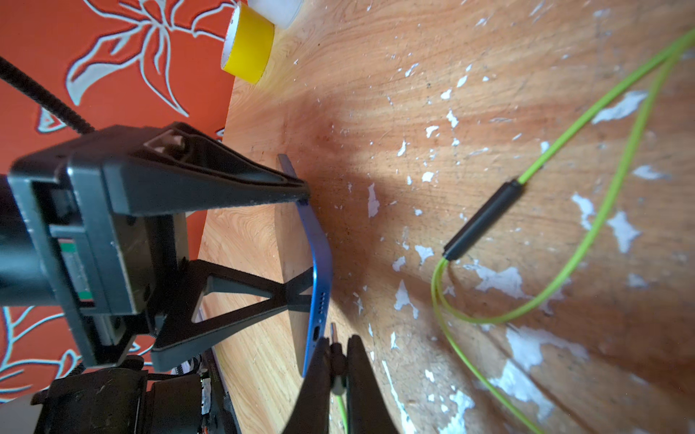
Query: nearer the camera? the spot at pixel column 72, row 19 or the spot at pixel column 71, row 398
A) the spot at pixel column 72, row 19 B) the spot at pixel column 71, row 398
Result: B
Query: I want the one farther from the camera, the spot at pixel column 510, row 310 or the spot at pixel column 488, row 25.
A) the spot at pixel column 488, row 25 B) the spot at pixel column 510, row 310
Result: A
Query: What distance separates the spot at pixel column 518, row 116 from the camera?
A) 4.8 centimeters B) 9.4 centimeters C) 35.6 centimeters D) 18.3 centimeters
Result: B
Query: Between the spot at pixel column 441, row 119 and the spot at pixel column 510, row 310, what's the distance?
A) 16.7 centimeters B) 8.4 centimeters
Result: B
